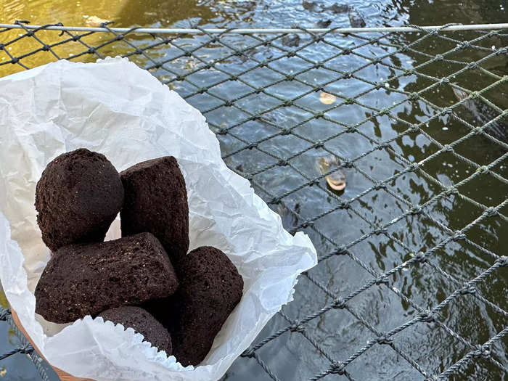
The dark brown food pellet at (103, 278) measures 0.028 meters across.
At its longest, the dark brown food pellet at (103, 278) measures roughly 0.060 meters.
